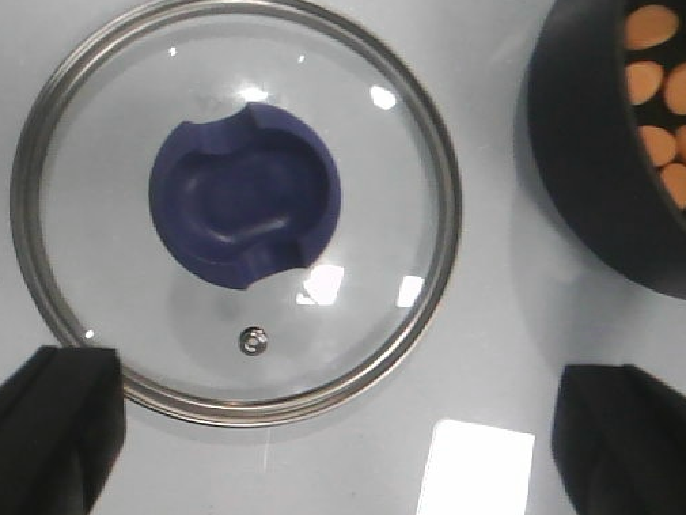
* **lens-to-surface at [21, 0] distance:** 26.4 centimeters.
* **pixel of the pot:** [586, 154]
